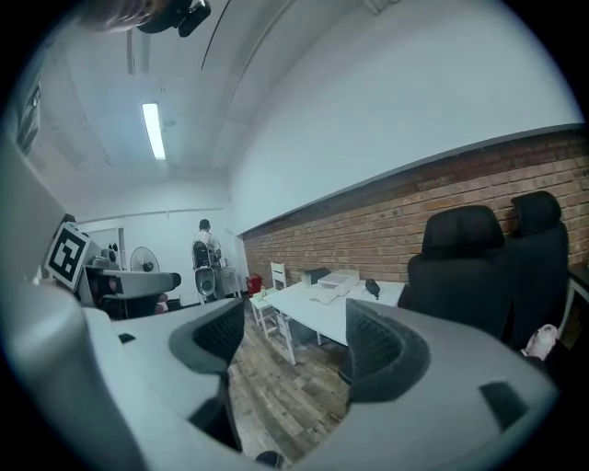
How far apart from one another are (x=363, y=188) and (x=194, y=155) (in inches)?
117.33

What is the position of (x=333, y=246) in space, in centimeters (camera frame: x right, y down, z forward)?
(32.1, 10.7, 113.3)

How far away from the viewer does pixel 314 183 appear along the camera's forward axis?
1.029 meters

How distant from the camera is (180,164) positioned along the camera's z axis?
2229 millimetres

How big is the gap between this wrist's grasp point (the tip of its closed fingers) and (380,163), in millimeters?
832

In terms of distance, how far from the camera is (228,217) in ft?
9.847

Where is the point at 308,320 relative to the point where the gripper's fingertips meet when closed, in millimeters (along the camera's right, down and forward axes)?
(71, 353, 483)

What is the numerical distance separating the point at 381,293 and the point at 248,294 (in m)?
2.888

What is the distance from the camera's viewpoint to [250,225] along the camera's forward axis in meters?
2.142

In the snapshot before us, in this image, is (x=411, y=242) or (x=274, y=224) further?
(x=274, y=224)

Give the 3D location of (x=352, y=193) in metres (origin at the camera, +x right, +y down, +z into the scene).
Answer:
(0.416, -0.293, 0.937)

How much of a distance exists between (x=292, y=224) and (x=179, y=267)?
2.527m

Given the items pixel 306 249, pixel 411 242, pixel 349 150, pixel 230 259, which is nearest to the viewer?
pixel 411 242

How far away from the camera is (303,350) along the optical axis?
3.769 feet

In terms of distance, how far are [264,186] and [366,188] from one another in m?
1.203

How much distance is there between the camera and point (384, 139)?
58.7 cm

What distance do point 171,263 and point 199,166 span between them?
2.143m

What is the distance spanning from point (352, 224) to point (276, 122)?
4.517ft

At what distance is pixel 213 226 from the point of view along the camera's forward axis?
2.789 metres

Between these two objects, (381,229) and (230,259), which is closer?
(381,229)

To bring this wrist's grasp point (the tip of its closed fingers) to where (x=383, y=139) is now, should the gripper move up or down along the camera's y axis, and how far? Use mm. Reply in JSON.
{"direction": "up", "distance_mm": 568}

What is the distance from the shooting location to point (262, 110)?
1.507 m

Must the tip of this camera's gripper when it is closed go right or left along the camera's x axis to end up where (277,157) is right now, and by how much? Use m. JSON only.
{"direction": "left", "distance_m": 0.181}

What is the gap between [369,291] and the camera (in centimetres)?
71.7

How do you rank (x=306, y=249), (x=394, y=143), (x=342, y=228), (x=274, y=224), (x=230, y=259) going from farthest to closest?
(x=230, y=259) → (x=274, y=224) → (x=306, y=249) → (x=342, y=228) → (x=394, y=143)

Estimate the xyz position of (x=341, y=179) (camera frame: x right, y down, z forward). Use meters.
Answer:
(0.303, -0.353, 0.841)

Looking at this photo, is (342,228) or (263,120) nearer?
(342,228)
